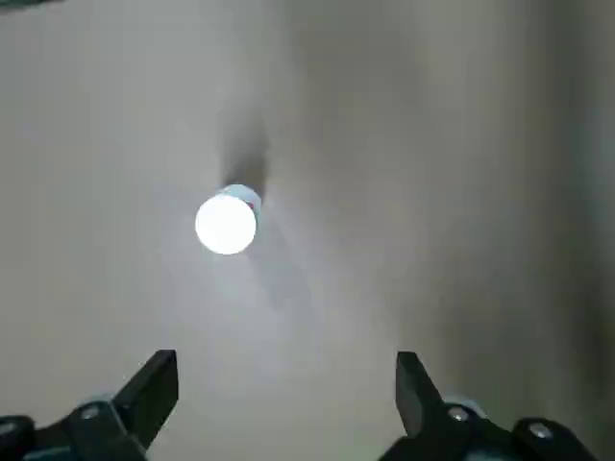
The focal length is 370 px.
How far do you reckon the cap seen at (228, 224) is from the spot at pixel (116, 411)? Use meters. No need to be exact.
Estimated: 0.27 meters.
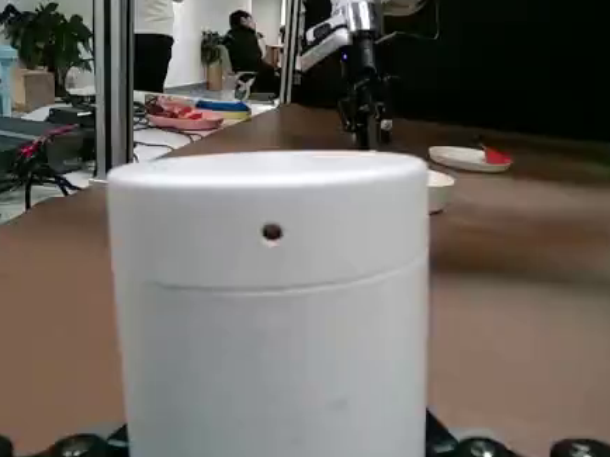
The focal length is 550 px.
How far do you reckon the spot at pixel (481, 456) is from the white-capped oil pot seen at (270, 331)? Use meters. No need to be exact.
Estimated: 0.05 meters.
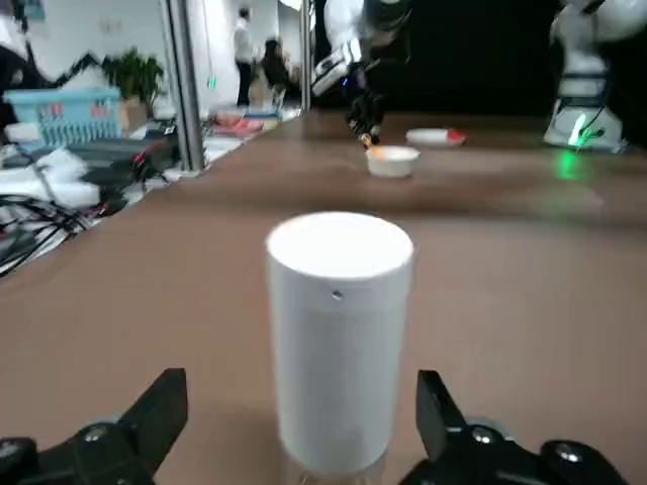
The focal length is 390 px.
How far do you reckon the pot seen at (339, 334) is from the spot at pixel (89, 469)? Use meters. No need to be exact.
Estimated: 0.10 meters.
